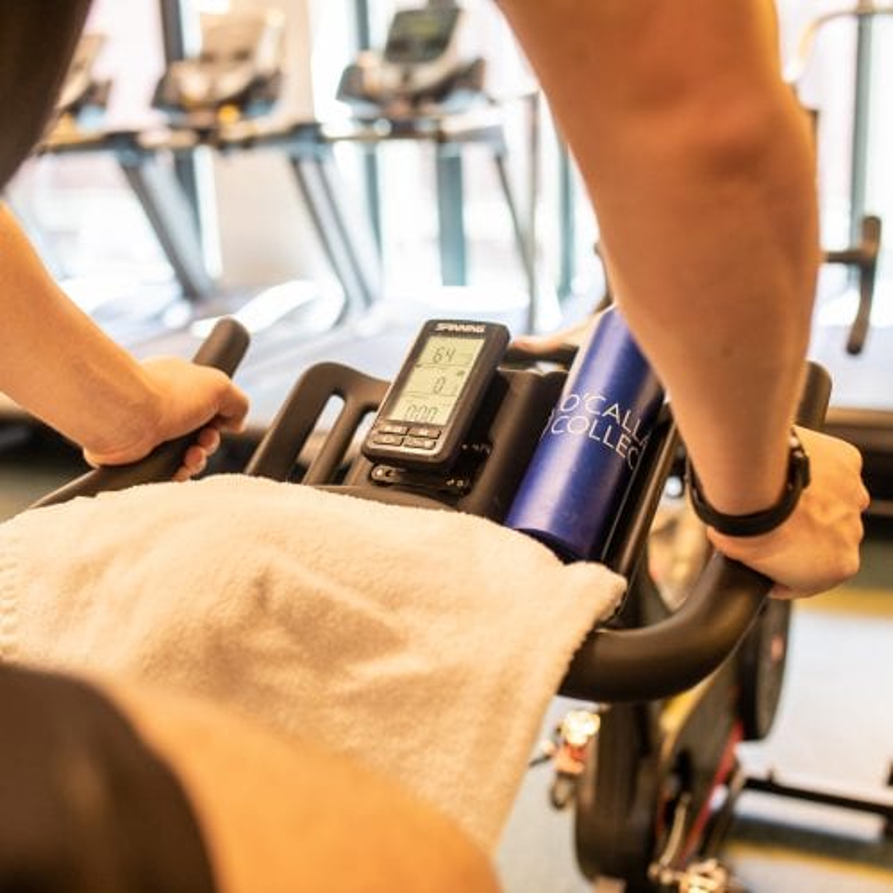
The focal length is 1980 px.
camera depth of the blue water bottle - 4.6 ft
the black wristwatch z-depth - 4.3 ft
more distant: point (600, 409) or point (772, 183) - point (600, 409)
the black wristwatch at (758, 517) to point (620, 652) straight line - 0.4 ft
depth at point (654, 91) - 3.6 ft
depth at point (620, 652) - 4.1 ft
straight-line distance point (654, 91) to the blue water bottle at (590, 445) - 1.2 ft
